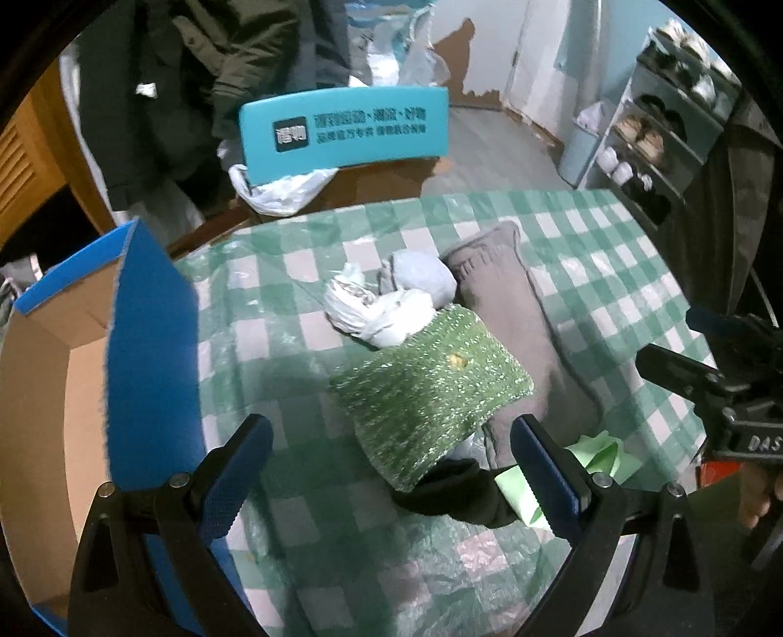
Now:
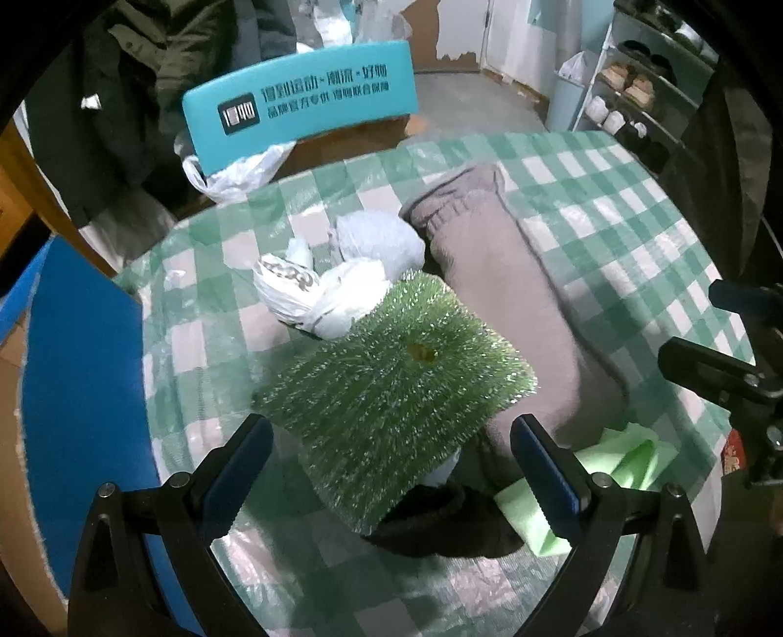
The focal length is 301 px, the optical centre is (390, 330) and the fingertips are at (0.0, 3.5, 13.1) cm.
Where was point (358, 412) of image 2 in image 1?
[413, 398]
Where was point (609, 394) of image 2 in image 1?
[586, 409]
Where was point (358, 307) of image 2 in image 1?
[410, 325]
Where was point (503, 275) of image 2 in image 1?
[514, 313]
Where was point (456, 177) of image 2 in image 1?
[487, 234]
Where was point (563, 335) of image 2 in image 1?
[554, 362]
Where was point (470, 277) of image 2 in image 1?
[490, 312]
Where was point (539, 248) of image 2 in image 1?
[541, 293]
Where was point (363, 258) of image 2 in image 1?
[416, 290]
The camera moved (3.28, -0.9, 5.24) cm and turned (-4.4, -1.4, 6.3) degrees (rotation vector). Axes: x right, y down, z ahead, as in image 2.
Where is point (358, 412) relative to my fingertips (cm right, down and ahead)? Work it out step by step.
Same point in image 1: (413, 398)
Lens distortion: small
Corrected for the turn = (413, 398) rotated by (4.4, 1.4, -6.3) degrees = (426, 371)
Disparity in x = 426 - 358 = 68 px
Pixels from centre = 426 - 390 = 36 px
Depth = (focal length * move right - pixels from centre * move ahead) / disparity = (301 * 3.28 - 36 * 5.24) / 68 = (987.28 - 188.64) / 68 = 798.64 / 68 = 11.7 cm
Right of the camera = (x - centre x) * depth / focal length = (358 - 390) * 11.7 / 301 = -1.2 cm
Down from the camera = (y - centre y) * depth / focal length = (412 - 330) * 11.7 / 301 = 3.2 cm
Offset = (right, down, depth) - fingertips = (-1.2, 3.2, 11.7) - (0.0, 3.5, 13.1) = (-1.2, -0.3, -1.4) cm
If I closed now, would that point be between the fingertips? yes
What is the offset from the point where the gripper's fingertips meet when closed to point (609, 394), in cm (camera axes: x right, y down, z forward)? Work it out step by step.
Same point in image 1: (586, 409)
Lens distortion: significant, but it mostly cancels in the depth
Corrected for the turn = (586, 409) rotated by (4.4, 1.4, -6.3) degrees = (600, 364)
Disparity in y = 364 - 394 = -30 px
Pixels from centre = 364 - 330 = 34 px
Depth = (focal length * move down - pixels from centre * move ahead) / disparity = (301 * (-0.9) - 34 * 5.24) / (-30) = (-270.9 - 178.16) / (-30) = -449.06 / (-30) = 15.0 cm
Right of the camera: about 13.9 cm
Down from the camera: about 4.0 cm
Offset = (right, down, depth) - fingertips = (13.9, 4.0, 15.0) - (0.0, 3.5, 13.1) = (13.9, 0.5, 1.9) cm
If I closed now, would that point be between the fingertips? no
